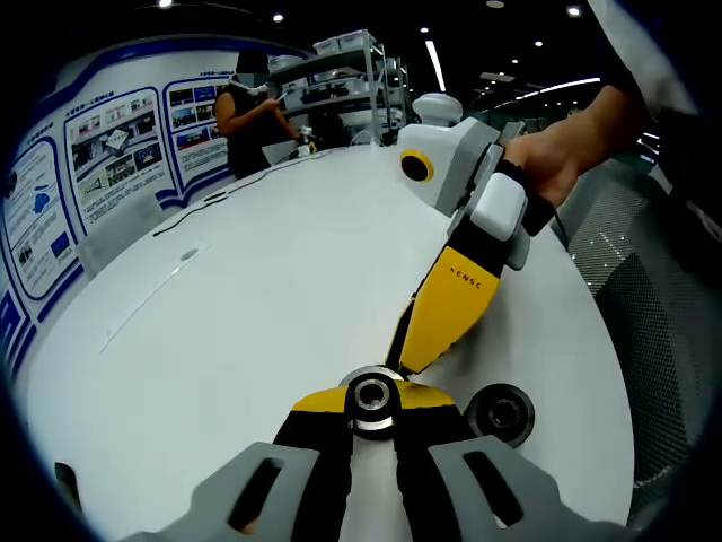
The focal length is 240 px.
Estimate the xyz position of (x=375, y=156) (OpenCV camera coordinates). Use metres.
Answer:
(0.036, -0.511, 0.917)

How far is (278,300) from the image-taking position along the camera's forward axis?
22.3cm

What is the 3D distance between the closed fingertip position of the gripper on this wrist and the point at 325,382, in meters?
0.046

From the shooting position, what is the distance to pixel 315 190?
1.798 ft

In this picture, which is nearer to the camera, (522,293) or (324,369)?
(324,369)

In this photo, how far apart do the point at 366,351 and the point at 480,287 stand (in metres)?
0.102

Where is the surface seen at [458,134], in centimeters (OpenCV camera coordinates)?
(5.9, -9.2, 12.6)

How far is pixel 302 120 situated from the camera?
2766 millimetres

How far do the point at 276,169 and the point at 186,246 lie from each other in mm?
798

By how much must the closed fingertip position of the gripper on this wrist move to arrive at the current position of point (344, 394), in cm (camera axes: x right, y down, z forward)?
(-1.4, -0.4, -1.3)

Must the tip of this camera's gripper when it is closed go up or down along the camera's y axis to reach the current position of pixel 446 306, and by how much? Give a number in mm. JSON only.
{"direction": "up", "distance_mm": 46}

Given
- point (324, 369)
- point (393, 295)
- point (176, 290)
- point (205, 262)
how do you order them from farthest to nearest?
point (205, 262), point (176, 290), point (393, 295), point (324, 369)

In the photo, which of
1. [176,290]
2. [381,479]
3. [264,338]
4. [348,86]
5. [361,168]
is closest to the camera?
[381,479]

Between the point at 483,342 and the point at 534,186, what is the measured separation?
125 mm

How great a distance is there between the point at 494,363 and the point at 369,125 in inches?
107.90

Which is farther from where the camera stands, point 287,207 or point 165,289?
point 287,207

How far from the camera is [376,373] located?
13.0 centimetres

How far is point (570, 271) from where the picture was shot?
0.673 feet

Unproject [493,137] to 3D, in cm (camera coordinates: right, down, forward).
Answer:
(9.0, -9.9, 13.0)

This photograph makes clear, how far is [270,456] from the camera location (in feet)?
0.176

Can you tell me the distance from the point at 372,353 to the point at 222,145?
2618mm

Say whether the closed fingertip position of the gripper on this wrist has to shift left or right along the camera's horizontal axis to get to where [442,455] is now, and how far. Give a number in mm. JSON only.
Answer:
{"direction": "right", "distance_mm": 19}

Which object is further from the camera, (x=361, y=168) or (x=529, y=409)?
(x=361, y=168)

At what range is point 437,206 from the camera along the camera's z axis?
18.0 centimetres

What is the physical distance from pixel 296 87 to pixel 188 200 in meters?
1.803

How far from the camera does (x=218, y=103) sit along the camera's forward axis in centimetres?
97.6

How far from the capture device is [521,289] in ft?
0.641
